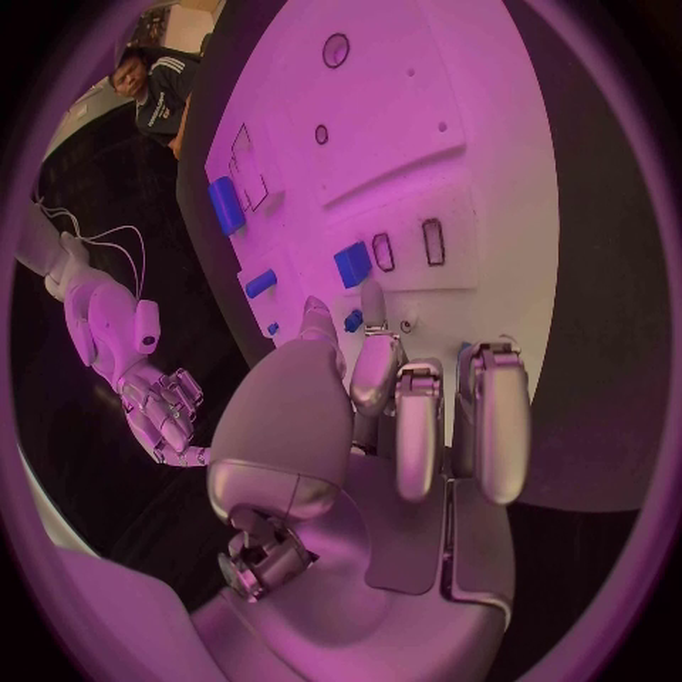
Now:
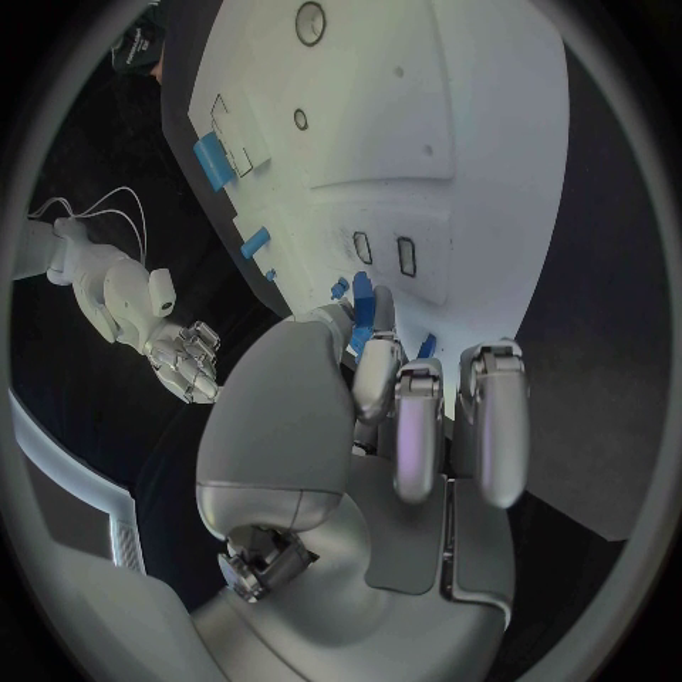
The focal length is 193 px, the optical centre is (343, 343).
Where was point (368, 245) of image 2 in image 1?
[390, 246]
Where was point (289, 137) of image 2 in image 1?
[308, 156]
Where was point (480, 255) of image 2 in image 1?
[504, 213]
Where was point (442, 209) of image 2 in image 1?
[461, 180]
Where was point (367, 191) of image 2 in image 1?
[386, 189]
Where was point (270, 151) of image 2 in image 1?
[285, 182]
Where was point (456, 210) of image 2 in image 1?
[474, 177]
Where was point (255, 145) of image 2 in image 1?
[271, 174]
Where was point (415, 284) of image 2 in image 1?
[445, 273]
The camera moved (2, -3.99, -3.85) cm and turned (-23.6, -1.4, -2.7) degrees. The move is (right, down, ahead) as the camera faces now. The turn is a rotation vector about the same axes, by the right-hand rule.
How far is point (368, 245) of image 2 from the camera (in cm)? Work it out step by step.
Match in image 1: (390, 246)
Lens distortion: too large to triangulate
Depth by eye ≈ 12.9 cm
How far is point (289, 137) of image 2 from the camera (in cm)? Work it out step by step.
Match in image 1: (308, 156)
Lens distortion: too large to triangulate
Depth by eye ≈ 10.5 cm
